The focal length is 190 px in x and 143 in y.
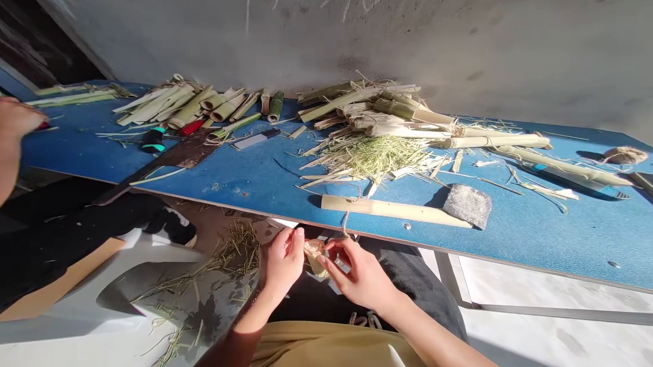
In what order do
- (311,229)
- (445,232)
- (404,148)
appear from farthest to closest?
1. (311,229)
2. (404,148)
3. (445,232)

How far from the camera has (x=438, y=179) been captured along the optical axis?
40.5 cm

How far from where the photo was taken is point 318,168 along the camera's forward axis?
399mm

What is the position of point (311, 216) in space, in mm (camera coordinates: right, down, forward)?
(-24, 73, 314)

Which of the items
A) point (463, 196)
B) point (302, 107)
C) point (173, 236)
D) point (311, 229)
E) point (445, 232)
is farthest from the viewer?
point (173, 236)

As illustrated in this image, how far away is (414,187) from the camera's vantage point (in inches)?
15.02

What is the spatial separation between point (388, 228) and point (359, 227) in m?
0.049

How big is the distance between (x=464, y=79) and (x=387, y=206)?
1.950 feet

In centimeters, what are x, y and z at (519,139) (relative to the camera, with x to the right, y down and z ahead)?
(45.9, -14.2, 46.7)

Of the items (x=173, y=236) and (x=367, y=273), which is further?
(x=173, y=236)

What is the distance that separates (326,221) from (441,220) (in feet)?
0.617

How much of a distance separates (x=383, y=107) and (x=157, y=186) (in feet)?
1.877

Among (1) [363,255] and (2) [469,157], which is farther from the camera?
(2) [469,157]

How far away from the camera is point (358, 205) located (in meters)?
0.323

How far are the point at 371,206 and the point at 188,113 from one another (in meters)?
0.559

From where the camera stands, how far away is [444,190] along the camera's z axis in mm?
388

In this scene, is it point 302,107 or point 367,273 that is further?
point 302,107

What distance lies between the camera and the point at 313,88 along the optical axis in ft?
2.112

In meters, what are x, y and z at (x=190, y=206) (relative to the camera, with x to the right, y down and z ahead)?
(-0.929, 0.209, 1.233)

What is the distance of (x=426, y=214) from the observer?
0.321 meters

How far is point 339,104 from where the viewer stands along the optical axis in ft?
1.600

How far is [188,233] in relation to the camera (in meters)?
0.981

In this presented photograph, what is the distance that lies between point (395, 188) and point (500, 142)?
13.08 inches
